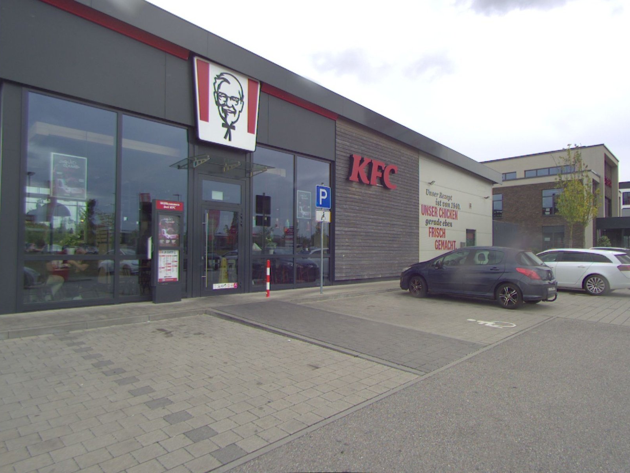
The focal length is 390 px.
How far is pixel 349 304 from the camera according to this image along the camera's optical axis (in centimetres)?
888

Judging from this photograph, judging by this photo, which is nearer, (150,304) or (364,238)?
(150,304)

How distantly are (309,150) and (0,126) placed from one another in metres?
7.65

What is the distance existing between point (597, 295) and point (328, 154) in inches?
368

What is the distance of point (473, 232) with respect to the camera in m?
21.4

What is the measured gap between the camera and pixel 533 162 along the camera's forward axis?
34.4 meters

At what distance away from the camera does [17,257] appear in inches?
294

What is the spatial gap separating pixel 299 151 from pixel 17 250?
758cm

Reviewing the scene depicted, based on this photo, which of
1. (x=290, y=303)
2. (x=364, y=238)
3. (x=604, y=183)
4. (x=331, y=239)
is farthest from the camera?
(x=604, y=183)

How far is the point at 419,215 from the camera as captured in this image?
17.3 metres

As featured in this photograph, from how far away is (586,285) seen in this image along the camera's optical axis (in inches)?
488

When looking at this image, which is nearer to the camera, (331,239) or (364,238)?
(331,239)

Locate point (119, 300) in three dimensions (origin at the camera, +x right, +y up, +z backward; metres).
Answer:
(-4.15, -1.32, -8.45)

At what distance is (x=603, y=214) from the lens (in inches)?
1198

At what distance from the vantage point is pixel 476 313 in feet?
26.5

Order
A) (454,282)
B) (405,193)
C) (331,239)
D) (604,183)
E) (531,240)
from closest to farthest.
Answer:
(454,282) → (331,239) → (405,193) → (531,240) → (604,183)

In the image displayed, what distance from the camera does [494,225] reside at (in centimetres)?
2370

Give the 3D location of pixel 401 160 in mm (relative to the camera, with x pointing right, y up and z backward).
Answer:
(3682, 3114, -16378)

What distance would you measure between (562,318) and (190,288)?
836 centimetres

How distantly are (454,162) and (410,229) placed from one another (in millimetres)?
5490

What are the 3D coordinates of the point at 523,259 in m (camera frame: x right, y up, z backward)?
(5.05, -0.53, -9.19)

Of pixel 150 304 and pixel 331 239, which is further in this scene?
pixel 331 239

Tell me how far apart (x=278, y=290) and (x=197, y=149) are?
4041 millimetres
